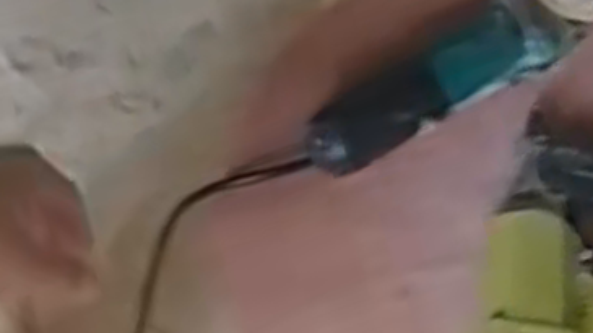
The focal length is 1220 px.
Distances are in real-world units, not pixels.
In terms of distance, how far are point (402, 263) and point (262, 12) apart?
2.029ft

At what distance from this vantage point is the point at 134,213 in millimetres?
1306

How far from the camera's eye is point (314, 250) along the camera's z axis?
970mm

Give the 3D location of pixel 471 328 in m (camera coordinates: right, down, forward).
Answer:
(0.133, 0.124, 0.922)

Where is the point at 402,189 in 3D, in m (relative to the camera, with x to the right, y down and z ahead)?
(0.084, 0.018, 0.968)

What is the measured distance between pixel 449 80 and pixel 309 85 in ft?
0.42

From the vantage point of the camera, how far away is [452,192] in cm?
95.7

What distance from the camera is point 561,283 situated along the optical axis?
33.82 inches

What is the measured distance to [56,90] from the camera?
144.0 centimetres

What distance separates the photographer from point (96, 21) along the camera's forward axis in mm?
1481

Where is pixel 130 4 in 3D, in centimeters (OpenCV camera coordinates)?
(-20.0, -19.5, 148.5)

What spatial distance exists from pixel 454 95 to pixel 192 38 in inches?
24.07

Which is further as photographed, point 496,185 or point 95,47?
point 95,47

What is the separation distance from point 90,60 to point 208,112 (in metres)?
0.21

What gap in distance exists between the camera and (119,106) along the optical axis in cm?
140.1

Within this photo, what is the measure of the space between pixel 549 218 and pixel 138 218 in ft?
1.81

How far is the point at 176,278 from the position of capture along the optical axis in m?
1.39

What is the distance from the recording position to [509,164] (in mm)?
950

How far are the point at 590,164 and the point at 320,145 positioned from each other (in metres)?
0.21
